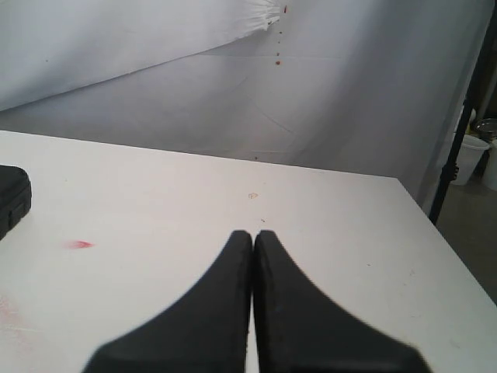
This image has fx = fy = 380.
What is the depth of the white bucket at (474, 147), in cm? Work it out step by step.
Actual size ≈ 31.7 cm
Edge pixels: (463, 184), (477, 138)
Apparent size = √((477 − 463)² + (184 − 138)²) = 48 px
Depth = focal length × actual size / apparent size = 380 × 31.7 / 48 = 251.0 cm
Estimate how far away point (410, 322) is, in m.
0.408
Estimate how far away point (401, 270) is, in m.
0.486
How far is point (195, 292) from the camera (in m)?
0.079
